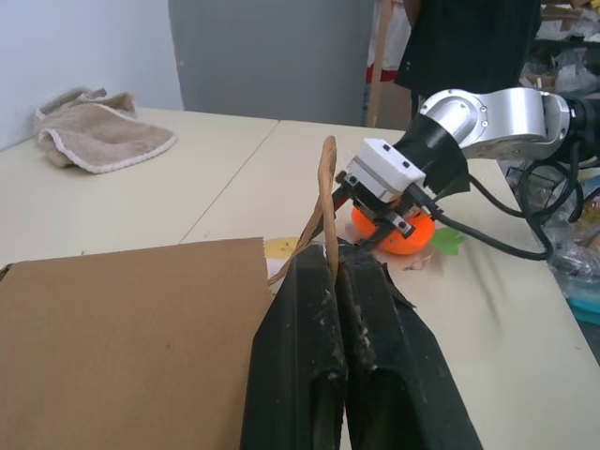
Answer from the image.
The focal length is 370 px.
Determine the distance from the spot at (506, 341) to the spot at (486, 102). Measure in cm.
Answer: As the crow flies, the spot at (506, 341) to the spot at (486, 102) is 19.5 cm.
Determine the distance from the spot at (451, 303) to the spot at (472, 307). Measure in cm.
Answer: As the crow flies, the spot at (451, 303) to the spot at (472, 307) is 1.8 cm.
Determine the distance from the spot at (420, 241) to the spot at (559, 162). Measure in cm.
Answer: As the crow flies, the spot at (420, 241) to the spot at (559, 162) is 13.9 cm.
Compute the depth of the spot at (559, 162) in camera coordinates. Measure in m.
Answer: The spot at (559, 162) appears at a camera distance of 0.325 m.
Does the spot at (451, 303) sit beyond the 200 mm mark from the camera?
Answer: Yes
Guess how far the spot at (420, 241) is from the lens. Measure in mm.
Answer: Seen from the camera, the spot at (420, 241) lies at a depth of 346 mm.
